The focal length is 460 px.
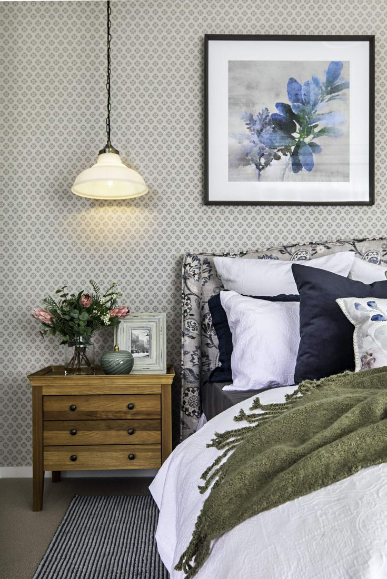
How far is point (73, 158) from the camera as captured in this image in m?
2.60

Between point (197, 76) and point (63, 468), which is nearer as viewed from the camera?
point (63, 468)

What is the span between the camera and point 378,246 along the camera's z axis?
246 centimetres

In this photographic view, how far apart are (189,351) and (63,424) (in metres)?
0.70

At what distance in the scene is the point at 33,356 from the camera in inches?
102

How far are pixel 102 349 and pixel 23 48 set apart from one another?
1742 millimetres

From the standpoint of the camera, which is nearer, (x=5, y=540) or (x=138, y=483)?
(x=5, y=540)

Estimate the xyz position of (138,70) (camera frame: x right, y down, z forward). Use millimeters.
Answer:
(-309, -1227, 2592)

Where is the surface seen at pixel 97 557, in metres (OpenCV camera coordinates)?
(-0.36, 1.00, 1.73)

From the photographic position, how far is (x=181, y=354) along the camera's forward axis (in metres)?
2.51

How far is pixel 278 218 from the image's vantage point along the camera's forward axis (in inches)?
103

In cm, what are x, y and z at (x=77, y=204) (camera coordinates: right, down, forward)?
(-65, -48, 260)

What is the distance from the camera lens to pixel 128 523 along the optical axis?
1.99 m

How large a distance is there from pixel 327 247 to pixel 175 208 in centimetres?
86

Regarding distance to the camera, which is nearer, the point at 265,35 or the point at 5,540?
the point at 5,540

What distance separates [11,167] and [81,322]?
106cm

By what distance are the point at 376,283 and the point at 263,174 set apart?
1040 millimetres

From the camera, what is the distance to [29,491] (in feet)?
7.75

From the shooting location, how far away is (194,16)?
2588mm

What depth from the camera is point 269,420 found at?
43.8 inches

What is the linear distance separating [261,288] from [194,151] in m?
0.91
